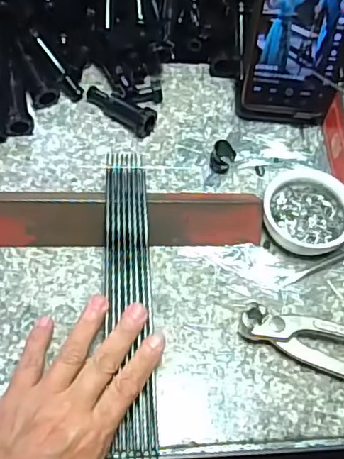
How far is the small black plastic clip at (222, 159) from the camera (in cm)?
45.9
